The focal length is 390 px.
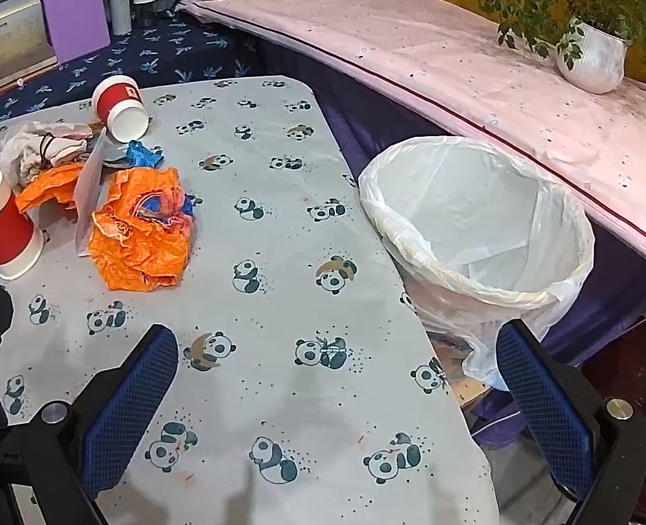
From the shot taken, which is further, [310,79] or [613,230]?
[310,79]

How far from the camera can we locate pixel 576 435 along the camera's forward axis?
0.063 meters

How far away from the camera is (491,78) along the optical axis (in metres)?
0.581

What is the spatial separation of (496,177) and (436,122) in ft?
0.374

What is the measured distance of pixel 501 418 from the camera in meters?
0.775

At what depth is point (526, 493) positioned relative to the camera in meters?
0.801

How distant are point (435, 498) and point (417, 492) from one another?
1.3 cm

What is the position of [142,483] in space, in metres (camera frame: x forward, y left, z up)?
(0.200, 0.113, -0.141)

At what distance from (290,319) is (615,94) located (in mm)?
854

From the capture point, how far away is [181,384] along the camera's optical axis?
249 mm

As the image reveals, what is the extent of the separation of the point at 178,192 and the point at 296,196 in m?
0.115

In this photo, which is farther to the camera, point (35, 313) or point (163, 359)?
point (35, 313)

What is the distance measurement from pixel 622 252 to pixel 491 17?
0.855 meters

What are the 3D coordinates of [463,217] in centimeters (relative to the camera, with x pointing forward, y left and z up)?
(52.2, -19.4, 6.0)

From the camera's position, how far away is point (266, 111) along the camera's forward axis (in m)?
0.501

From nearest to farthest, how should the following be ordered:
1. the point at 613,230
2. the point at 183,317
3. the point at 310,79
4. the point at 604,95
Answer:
the point at 183,317
the point at 613,230
the point at 604,95
the point at 310,79

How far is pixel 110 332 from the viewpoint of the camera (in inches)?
10.59

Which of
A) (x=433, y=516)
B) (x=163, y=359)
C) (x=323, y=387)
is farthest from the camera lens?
(x=323, y=387)

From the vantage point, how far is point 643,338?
0.579 m

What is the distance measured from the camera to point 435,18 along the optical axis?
860 mm

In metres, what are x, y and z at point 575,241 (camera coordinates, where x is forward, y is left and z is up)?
(0.364, -0.271, 0.016)

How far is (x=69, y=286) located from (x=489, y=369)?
38.7cm
